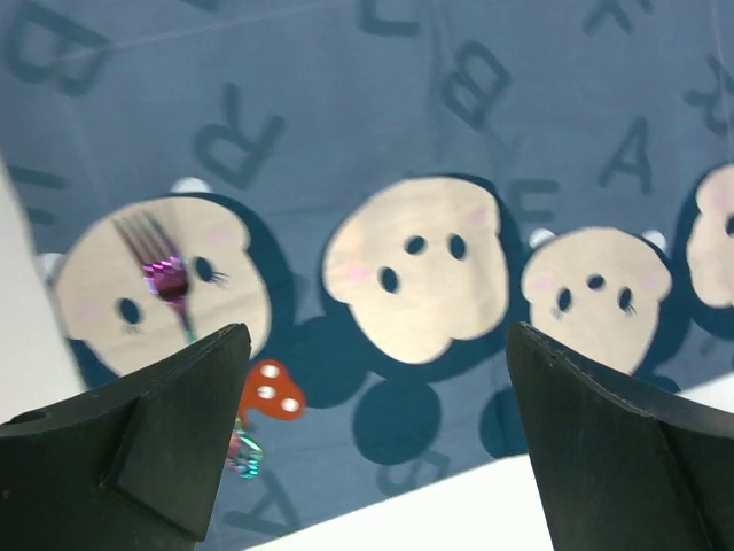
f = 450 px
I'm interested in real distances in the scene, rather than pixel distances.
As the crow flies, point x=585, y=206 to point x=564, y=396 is 29.9cm.
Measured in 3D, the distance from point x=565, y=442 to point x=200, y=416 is 8.7cm.
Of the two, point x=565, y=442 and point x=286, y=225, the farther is point x=286, y=225.
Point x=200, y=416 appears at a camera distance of 10.9cm.
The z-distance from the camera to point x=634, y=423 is 7.4cm.
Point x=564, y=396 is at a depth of 10.2cm.
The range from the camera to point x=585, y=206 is 35.9cm.
